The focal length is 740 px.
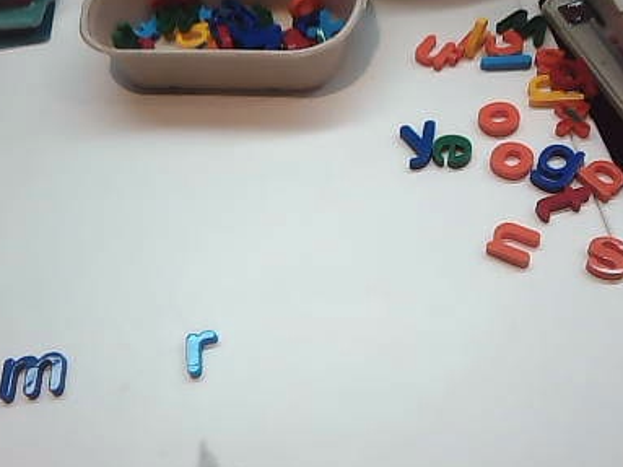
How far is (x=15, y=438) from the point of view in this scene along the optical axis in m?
0.38

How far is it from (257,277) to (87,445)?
0.12 meters

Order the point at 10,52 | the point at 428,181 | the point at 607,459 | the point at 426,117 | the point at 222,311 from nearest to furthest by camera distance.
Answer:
the point at 607,459 → the point at 222,311 → the point at 428,181 → the point at 426,117 → the point at 10,52

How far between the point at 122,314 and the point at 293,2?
249 mm

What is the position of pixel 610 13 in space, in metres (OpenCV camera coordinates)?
(0.175, -0.128, 0.435)

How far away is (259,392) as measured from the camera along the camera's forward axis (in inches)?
14.79

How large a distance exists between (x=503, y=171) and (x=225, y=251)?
0.550ft

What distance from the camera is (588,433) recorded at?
1.135ft

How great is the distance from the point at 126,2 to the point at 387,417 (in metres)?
0.35

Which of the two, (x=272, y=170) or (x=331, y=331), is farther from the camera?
(x=272, y=170)

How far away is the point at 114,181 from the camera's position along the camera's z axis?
1.534 feet

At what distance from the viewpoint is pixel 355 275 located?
1.339 ft

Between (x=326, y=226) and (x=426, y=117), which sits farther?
(x=426, y=117)

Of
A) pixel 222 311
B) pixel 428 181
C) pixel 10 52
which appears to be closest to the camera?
pixel 222 311

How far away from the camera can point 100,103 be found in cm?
51.0

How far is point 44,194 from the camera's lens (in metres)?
0.47

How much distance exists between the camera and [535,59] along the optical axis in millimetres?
479

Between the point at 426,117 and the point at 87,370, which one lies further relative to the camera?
the point at 426,117

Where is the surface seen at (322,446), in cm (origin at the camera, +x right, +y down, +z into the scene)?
(0.5, 10.1, 35.7)

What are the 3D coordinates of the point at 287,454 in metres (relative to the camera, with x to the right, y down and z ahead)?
(-0.012, 0.105, 0.356)

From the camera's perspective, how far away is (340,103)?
483 millimetres

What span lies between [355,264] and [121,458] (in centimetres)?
15.7

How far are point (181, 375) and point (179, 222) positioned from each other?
10.0 centimetres
